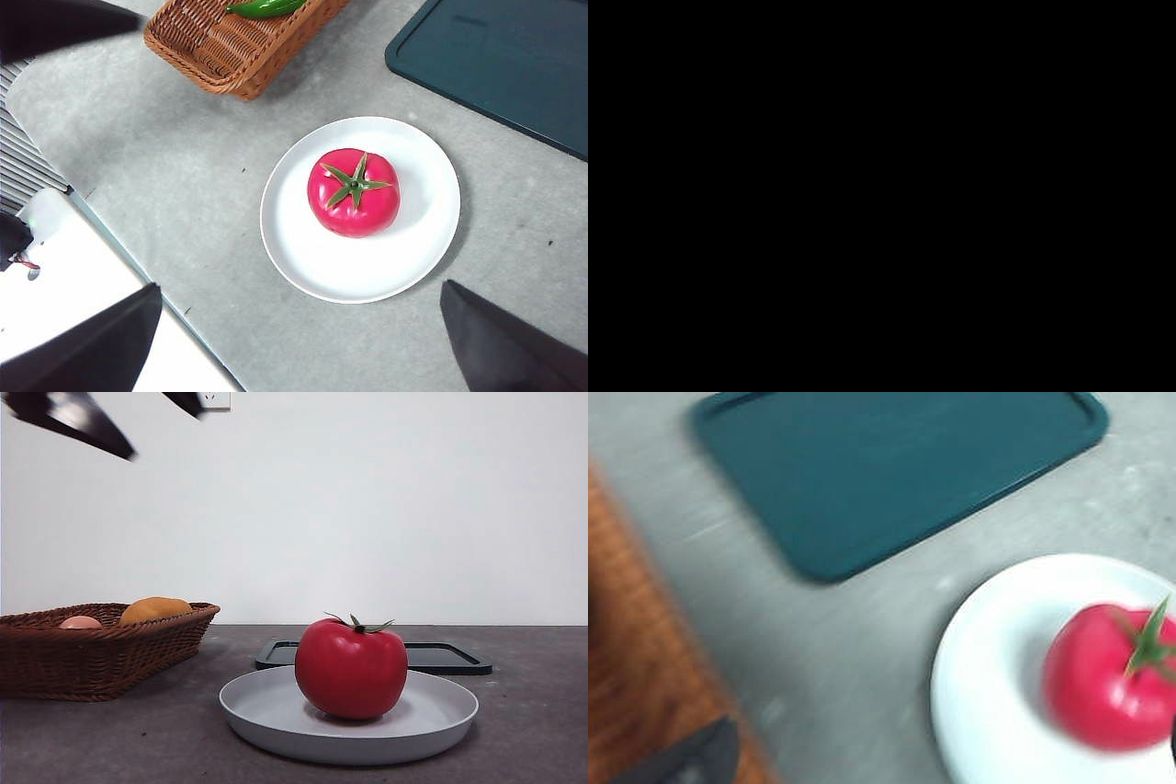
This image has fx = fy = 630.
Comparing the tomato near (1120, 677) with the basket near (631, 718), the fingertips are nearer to the tomato.
